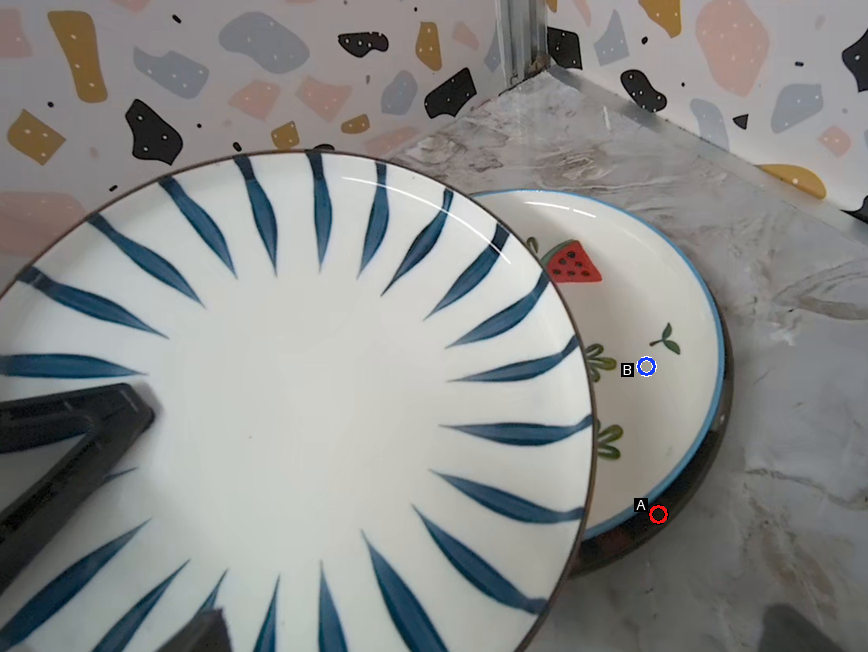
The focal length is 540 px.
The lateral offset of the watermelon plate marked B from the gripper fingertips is 8 centimetres to the right.
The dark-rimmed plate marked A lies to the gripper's right.
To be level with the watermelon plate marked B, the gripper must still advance 16 centimetres.
